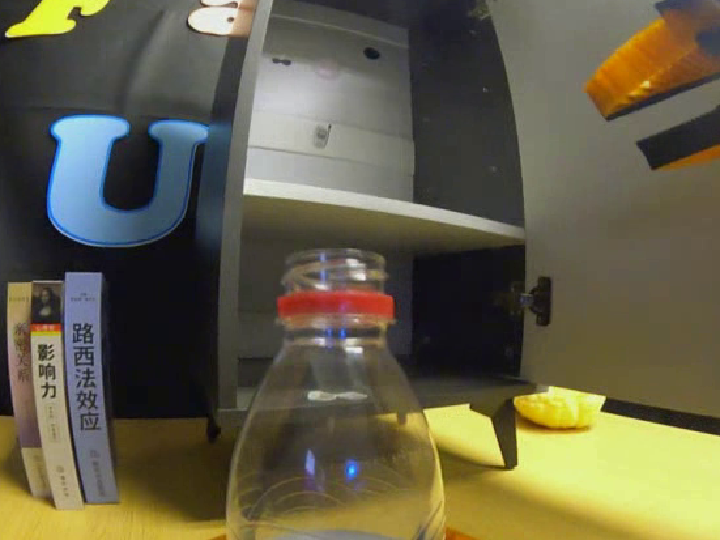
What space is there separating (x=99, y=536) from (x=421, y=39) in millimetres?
987

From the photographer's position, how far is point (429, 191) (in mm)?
668

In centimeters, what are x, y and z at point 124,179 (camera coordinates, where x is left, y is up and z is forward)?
(41.0, 20.0, 65.0)

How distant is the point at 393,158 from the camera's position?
710 millimetres

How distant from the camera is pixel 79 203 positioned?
606 millimetres

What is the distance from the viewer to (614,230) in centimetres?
36.6

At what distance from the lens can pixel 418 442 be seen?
9.8 centimetres

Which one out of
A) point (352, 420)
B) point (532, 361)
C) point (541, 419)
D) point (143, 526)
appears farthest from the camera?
point (541, 419)

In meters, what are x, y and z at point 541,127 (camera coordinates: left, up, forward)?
(-0.217, 0.202, 0.447)

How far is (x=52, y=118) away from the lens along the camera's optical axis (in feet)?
1.923

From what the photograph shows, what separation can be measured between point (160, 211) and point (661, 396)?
77.2 centimetres

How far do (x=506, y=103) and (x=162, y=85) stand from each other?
2.072 feet

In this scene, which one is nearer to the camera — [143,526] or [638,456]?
[143,526]

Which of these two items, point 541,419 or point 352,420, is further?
point 541,419

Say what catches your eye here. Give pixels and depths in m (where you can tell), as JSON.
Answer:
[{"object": "clear plastic bottle", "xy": [336, 477]}, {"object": "grey cabinet", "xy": [362, 213], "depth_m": 0.383}]

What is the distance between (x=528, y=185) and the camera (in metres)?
0.470

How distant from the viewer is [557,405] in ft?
1.975

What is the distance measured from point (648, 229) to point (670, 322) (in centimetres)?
10.1
